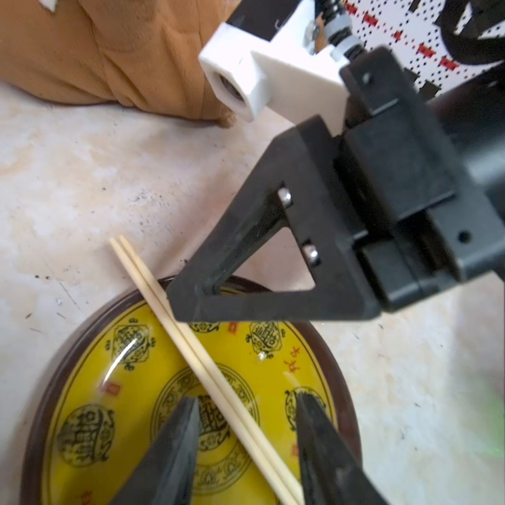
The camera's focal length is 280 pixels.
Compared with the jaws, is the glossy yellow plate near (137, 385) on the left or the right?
left
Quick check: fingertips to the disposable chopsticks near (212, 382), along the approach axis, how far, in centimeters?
approximately 3.4 centimeters
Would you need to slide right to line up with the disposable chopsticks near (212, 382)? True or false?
false
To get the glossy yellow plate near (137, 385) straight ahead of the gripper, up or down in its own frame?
down
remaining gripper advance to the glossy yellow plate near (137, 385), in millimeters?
approximately 37 millimeters
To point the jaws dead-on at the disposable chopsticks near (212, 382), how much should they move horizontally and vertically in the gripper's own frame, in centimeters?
1.6 centimeters left and 2.8 centimeters down
